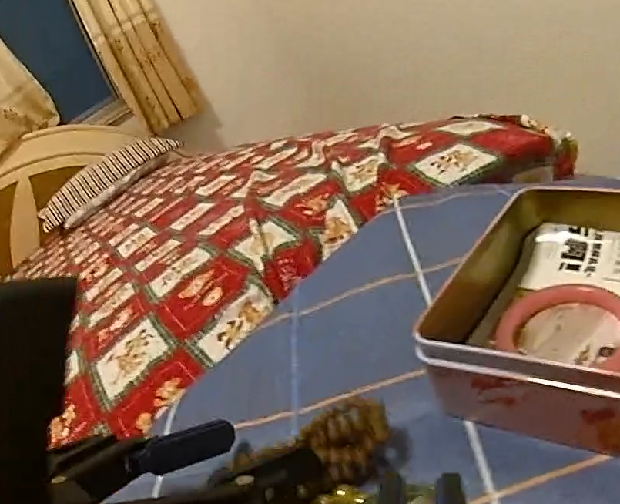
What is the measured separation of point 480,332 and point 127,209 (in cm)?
124.8

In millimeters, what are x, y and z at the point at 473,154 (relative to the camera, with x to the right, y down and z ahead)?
(176, -115, 503)

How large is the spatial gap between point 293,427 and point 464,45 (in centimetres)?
153.6

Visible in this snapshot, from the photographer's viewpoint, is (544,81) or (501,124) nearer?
(501,124)

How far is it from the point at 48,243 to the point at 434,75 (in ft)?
5.335

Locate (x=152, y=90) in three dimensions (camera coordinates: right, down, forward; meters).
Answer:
(-0.752, -0.778, 2.045)

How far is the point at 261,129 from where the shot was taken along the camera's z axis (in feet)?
8.305

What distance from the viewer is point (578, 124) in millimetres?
1282

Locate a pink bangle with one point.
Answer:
[565, 325]

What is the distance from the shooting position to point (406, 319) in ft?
0.935

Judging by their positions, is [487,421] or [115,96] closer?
[487,421]

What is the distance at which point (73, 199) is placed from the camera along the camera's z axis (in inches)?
67.68

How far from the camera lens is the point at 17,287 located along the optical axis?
107mm

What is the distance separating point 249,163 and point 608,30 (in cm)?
102.4

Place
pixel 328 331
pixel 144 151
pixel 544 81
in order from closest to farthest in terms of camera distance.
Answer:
pixel 328 331 → pixel 544 81 → pixel 144 151

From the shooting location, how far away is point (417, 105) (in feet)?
5.819

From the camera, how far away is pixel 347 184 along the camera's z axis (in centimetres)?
52.5

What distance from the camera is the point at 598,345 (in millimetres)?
202
